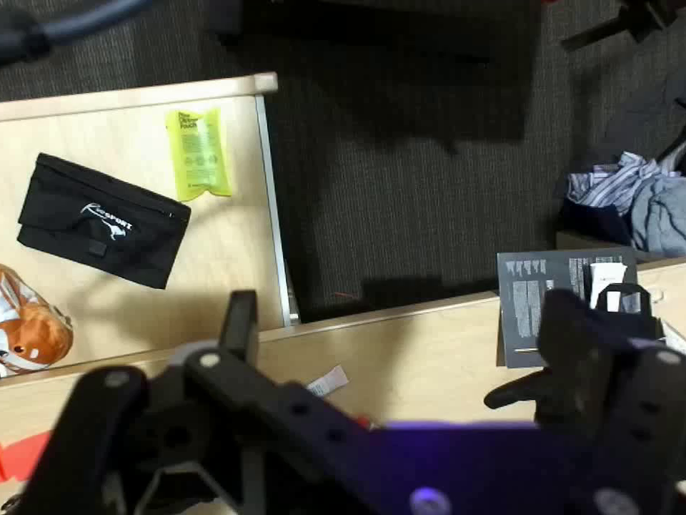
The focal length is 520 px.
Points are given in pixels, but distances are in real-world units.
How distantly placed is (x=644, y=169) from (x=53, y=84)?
1382mm

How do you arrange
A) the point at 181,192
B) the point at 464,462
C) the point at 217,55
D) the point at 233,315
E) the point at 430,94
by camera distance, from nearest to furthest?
the point at 464,462, the point at 233,315, the point at 181,192, the point at 217,55, the point at 430,94

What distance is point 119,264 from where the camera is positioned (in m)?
0.569

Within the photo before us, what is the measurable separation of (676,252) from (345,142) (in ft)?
2.563

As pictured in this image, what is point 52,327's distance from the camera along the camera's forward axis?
0.560 meters

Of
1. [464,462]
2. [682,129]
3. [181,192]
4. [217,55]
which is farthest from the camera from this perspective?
[682,129]

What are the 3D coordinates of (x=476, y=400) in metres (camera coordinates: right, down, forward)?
(0.155, 0.166, 0.623)

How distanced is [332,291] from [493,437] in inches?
48.36

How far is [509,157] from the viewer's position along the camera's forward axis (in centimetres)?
134.0

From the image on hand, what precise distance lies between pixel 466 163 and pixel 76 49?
3.074 feet

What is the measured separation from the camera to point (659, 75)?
1373 millimetres

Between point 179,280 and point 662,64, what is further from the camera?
point 662,64

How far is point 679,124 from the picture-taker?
1.411 m

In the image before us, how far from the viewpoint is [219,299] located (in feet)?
2.008

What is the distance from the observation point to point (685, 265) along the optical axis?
61.9cm

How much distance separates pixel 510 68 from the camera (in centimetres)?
129.4

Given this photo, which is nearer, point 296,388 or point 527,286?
point 296,388

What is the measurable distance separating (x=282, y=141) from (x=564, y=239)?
2.473ft

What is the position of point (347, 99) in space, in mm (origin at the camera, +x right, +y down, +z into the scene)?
(9, -371, 1239)

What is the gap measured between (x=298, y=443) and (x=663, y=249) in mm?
1361

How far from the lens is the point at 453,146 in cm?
130.9

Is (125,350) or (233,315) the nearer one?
(233,315)

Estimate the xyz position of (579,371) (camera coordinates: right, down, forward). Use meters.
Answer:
(0.062, 0.030, 0.143)
